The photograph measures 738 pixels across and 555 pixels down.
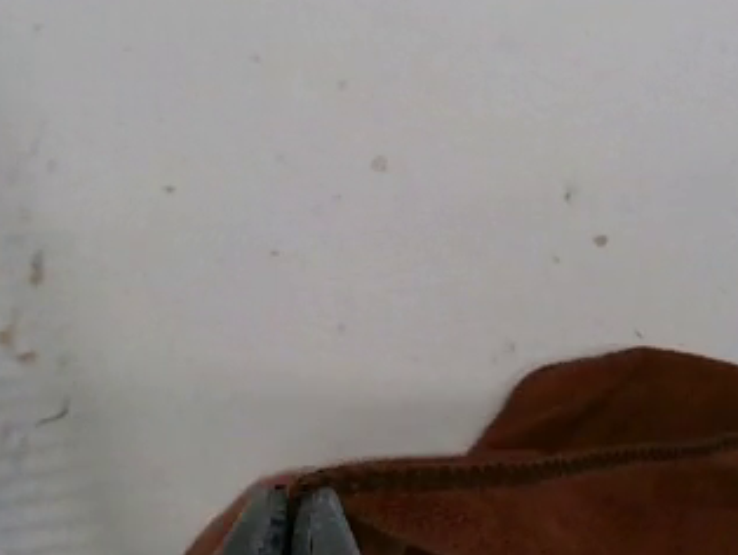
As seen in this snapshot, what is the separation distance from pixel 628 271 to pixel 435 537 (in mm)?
177

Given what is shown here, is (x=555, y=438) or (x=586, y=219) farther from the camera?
(x=586, y=219)

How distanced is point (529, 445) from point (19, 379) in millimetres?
215

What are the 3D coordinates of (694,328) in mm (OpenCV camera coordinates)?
(147, 23, 416)

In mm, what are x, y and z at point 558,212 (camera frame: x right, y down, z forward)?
(88, -29, 431)

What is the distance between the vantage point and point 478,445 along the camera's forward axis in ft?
1.25

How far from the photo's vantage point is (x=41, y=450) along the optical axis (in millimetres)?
369

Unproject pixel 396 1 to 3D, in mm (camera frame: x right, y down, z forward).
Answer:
(13, -137, 469)

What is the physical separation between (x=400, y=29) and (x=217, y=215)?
0.14 m

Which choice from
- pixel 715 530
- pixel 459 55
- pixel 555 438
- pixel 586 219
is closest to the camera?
pixel 715 530

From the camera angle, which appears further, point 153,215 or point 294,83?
point 294,83

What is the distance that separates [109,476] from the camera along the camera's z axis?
1.204 ft

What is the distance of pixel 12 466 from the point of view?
0.36 meters

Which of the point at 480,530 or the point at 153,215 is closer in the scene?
the point at 480,530

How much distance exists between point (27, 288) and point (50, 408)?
0.182 feet

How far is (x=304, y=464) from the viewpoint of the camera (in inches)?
14.80

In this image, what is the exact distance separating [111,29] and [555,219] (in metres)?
0.23

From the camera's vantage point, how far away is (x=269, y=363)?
0.39 meters

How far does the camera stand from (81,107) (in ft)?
1.42

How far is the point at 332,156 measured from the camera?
43.3 cm

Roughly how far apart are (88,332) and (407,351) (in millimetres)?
138

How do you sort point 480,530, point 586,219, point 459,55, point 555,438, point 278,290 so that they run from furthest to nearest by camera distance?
point 459,55, point 586,219, point 278,290, point 555,438, point 480,530

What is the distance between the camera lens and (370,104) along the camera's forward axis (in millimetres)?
445
